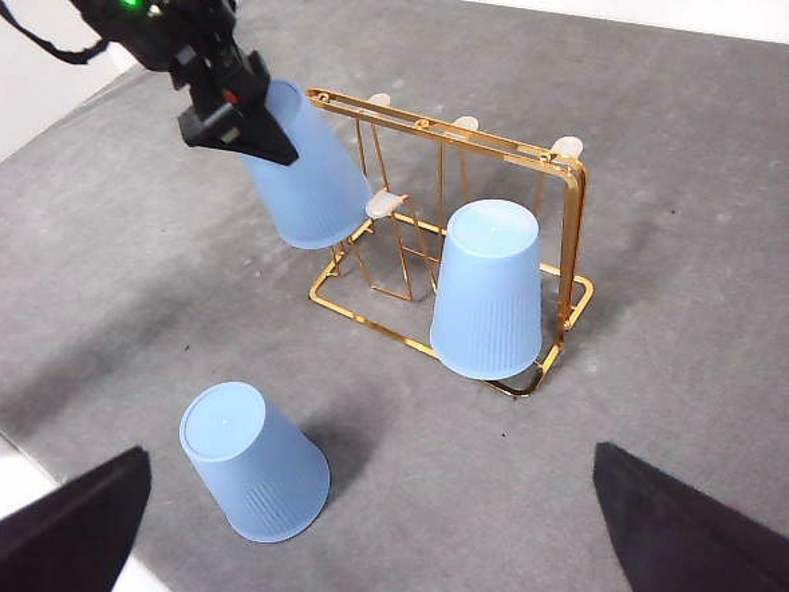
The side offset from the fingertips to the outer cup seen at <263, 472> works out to 7 cm left.
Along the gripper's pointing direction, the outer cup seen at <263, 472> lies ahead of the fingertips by 21 cm.
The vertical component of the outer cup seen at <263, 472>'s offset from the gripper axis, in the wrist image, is 15 cm down.
